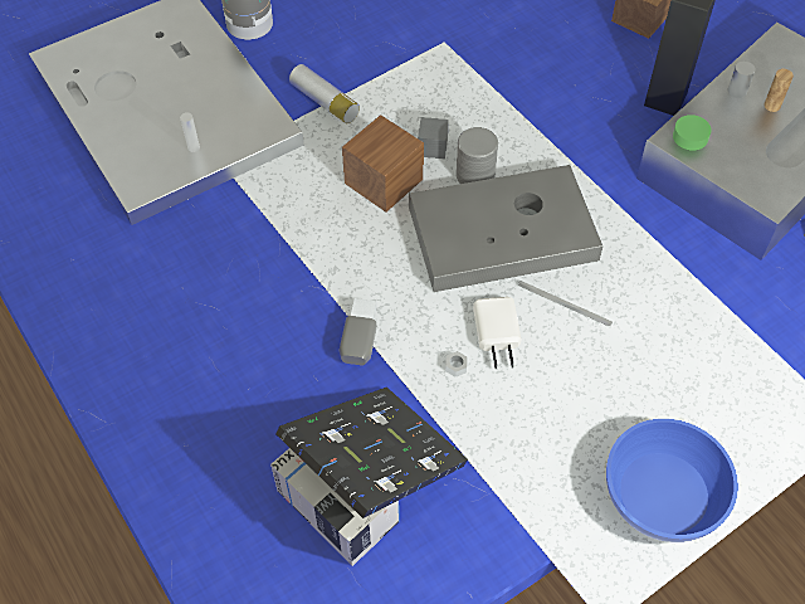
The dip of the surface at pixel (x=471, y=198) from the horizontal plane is 0 degrees.
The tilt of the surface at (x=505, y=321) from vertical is 90 degrees.
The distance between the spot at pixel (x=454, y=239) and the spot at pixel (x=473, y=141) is 8.8 centimeters.
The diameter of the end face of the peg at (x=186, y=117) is 1.0 centimeters.
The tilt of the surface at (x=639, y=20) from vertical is 0 degrees.
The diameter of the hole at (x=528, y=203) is 2.4 centimeters.
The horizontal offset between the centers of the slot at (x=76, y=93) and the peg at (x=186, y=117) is 12.8 centimeters.
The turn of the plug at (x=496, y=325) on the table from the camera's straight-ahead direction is 5 degrees.
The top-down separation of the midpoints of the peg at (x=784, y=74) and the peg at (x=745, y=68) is 3.2 centimeters.
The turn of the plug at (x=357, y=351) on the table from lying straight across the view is 81 degrees.
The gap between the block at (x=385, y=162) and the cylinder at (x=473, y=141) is 2.8 centimeters.
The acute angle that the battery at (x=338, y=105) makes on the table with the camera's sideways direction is 44 degrees.
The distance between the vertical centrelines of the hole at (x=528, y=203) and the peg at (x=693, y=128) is 14.2 centimeters.
